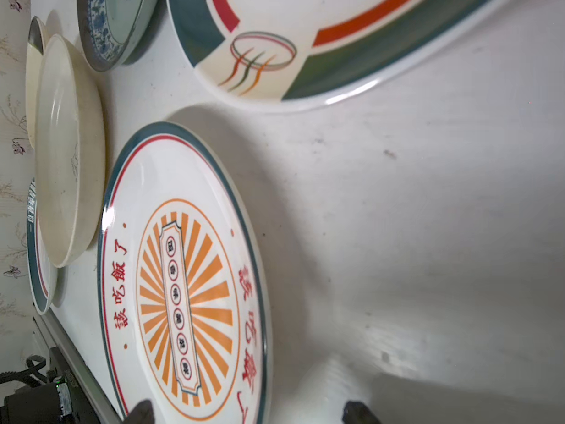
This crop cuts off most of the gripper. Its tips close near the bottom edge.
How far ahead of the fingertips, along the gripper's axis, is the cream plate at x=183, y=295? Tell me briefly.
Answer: It's 77 mm.
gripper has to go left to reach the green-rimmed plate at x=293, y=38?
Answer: Nope.
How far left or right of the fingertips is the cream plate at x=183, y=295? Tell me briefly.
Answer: That's 32 mm to the left.
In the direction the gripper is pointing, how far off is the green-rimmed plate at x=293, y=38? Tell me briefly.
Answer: Approx. 56 mm.
